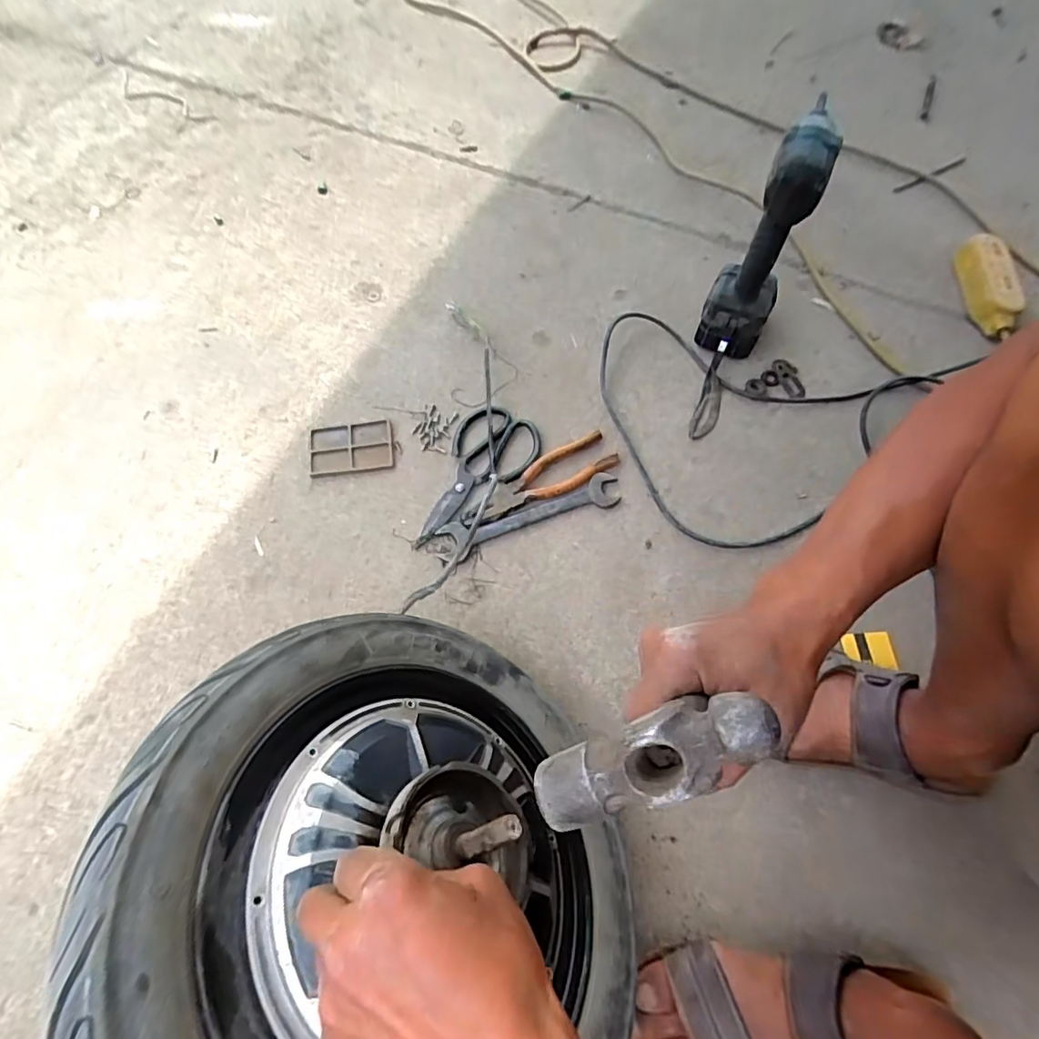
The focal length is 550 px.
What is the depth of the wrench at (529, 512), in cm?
63.2
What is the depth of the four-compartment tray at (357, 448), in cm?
67.9
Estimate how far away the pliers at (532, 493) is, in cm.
64.4
